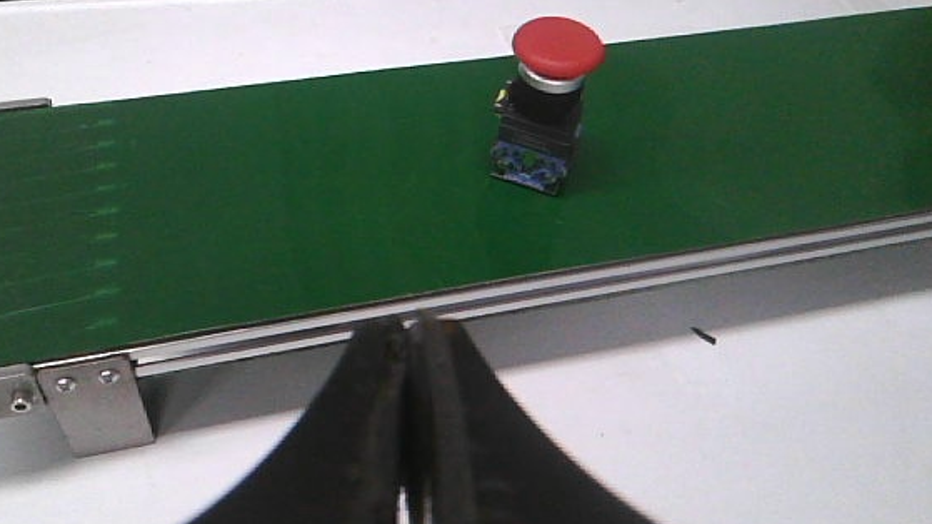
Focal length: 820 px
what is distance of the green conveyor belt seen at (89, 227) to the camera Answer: Maybe 35.4 centimetres.
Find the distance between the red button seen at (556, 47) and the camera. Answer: Roughly 33.5 centimetres from the viewpoint.
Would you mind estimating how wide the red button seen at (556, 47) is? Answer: 3.7 centimetres wide.
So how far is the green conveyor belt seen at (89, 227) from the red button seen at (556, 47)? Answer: ~21.2 centimetres
